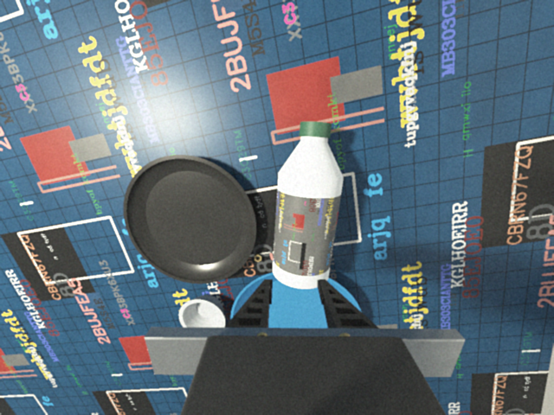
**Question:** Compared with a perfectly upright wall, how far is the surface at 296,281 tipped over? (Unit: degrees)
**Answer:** 82

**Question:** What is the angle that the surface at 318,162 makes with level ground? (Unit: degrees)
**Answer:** 33

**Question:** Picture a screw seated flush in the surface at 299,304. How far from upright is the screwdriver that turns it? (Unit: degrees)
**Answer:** 0

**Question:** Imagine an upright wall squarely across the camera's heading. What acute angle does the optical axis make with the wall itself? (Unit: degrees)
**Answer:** 18

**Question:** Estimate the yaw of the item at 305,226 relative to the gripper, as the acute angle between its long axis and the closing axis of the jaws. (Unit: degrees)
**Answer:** 86

